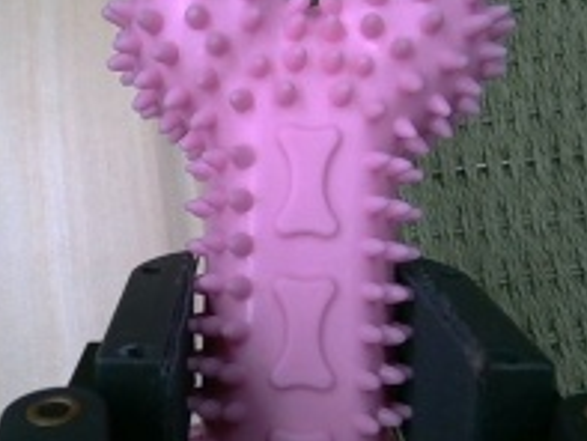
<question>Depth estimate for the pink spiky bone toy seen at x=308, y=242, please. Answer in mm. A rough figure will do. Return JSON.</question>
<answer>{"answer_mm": 76}</answer>
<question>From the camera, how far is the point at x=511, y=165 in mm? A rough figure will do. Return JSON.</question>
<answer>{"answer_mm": 295}</answer>
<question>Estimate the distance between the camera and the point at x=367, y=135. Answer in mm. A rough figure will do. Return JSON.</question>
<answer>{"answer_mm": 77}</answer>
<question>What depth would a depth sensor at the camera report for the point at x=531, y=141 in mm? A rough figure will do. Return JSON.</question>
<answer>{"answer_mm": 297}</answer>
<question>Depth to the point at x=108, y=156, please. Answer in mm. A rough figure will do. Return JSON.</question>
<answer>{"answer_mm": 302}</answer>
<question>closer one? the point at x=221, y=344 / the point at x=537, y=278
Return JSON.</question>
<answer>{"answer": "point at x=221, y=344"}</answer>
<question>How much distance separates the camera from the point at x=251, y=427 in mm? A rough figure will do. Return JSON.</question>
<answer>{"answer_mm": 74}</answer>
